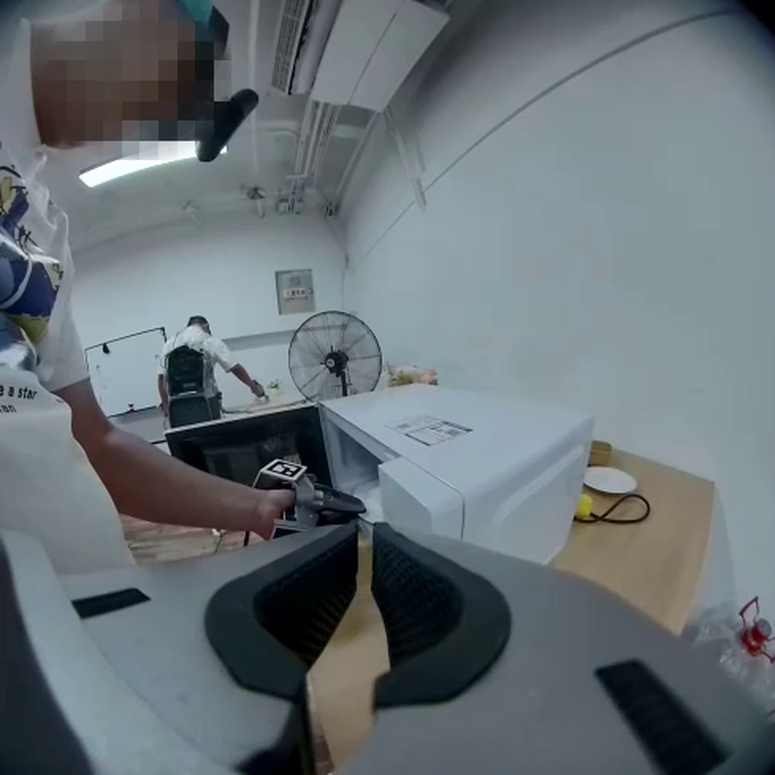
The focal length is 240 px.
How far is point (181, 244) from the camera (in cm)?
206.3
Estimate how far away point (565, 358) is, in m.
0.753
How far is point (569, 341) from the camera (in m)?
0.718
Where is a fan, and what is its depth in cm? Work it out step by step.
Position in the image: (335, 351)
Endpoints: (288, 363), (379, 345)
Size in pixels = sqrt((379 - 288)^2 + (363 - 345)^2) = 93 px
Real size: about 70.4 cm
Depth = focal length * real size / size in pixels = 240 * 70.4 / 93 = 181.7 cm
